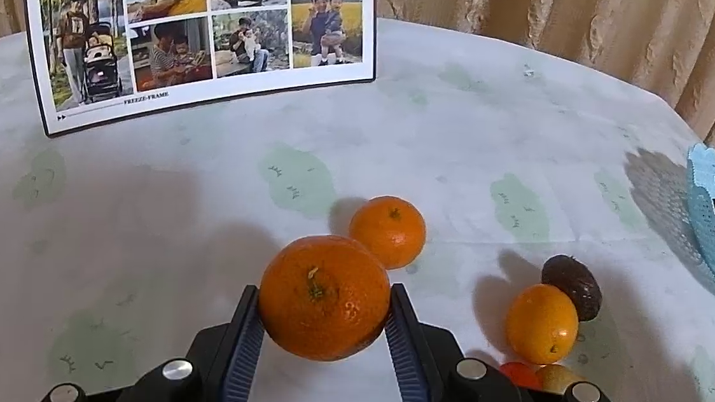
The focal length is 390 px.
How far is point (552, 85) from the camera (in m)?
0.416
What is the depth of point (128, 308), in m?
0.171
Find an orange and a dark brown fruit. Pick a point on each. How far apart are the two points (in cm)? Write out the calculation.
Orange: at (322, 296), depth ≈ 10.1 cm
Dark brown fruit: at (563, 270), depth ≈ 17.7 cm
Difference across the image ≈ 12.7 cm
Depth difference = 17.7 - 10.1 = 7.6 cm
Straight-line distance = √(difference across the image² + depth difference²) = √(12.7² + 7.6²) = 14.8 cm
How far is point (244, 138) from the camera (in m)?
0.275
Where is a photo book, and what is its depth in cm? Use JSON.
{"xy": [177, 18], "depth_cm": 26.3}
